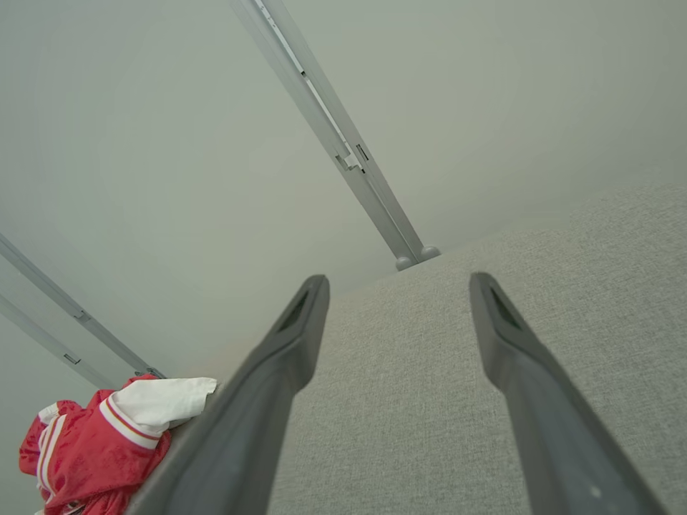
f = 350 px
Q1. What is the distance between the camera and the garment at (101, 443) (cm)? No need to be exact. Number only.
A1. 41

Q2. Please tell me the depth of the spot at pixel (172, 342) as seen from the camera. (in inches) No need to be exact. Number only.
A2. 47

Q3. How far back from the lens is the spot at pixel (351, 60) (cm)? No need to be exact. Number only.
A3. 61

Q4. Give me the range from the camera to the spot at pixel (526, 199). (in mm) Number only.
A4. 654

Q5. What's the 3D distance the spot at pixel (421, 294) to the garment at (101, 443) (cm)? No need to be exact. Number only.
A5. 39

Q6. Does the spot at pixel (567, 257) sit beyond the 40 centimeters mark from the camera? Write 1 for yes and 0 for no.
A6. 0

